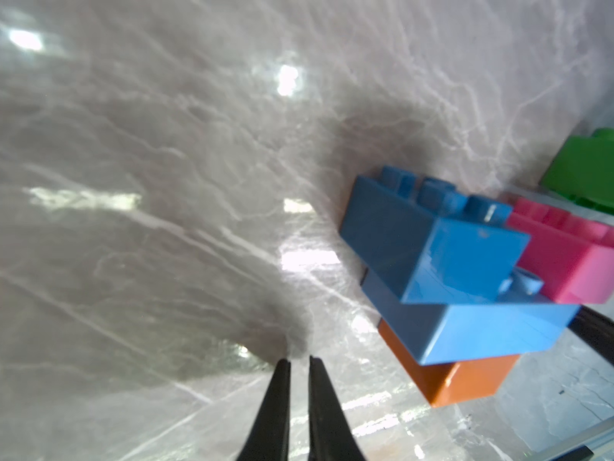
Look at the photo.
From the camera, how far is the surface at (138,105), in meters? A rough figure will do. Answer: roughly 0.05 m
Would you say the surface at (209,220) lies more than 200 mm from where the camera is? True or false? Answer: false
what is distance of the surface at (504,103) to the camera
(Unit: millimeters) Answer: roughly 85 mm
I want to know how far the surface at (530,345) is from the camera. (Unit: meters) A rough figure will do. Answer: roughly 0.09 m
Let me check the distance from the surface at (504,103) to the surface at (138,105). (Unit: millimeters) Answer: roughly 106 mm
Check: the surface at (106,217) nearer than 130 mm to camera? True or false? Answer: true
